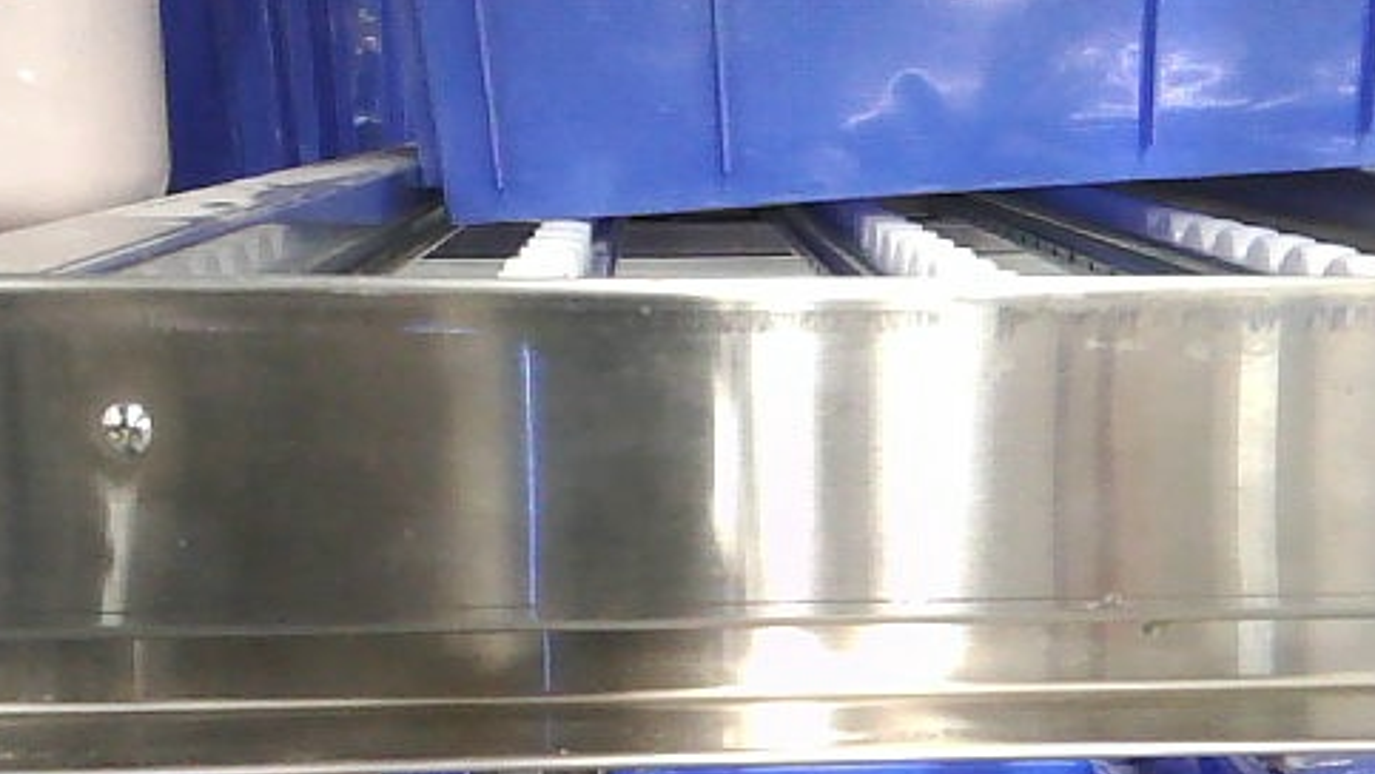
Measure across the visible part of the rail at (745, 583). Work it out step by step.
True span ≈ 9.4 cm
Edges: (744, 284), (747, 762)
Apparent span = sqrt((747 - 744)^2 + (762 - 284)^2) = 478 px
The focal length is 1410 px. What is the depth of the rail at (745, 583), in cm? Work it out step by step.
Depth = focal length * true span / apparent span = 1410 * 9.4 / 478 = 27.7 cm
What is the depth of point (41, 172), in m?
0.512
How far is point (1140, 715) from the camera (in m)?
0.291
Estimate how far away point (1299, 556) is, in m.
0.275
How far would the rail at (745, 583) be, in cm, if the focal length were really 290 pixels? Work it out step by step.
Depth = focal length * true span / apparent span = 290 * 9.4 / 478 = 5.7 cm
